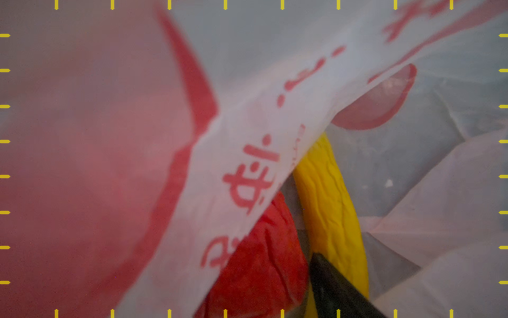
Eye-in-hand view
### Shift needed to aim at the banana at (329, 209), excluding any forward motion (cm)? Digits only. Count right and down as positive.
(4.9, -2.0)

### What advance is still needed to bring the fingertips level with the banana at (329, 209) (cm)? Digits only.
1.4

